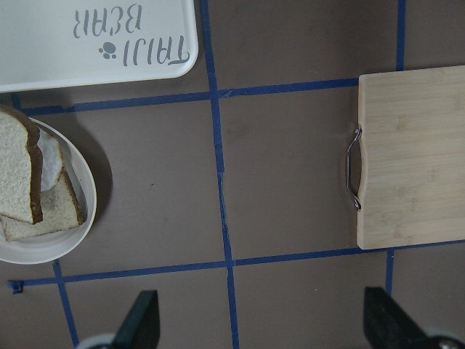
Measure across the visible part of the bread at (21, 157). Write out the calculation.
Actual span ≈ 12.9 cm
Endpoints: (21, 113), (21, 220)
Span in the image = 220 − 113 = 107 px
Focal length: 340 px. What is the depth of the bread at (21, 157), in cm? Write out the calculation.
Distance from the camera = focal length × actual span ÷ span in the image = 340 × 12.9 ÷ 107 = 41.0 cm
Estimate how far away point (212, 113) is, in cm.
43.0
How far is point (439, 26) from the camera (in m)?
0.413
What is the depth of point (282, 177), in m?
0.457
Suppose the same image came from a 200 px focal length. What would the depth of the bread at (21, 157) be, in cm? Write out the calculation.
Distance from the camera = focal length × actual span ÷ span in the image = 200 × 12.9 ÷ 107 = 24.1 cm
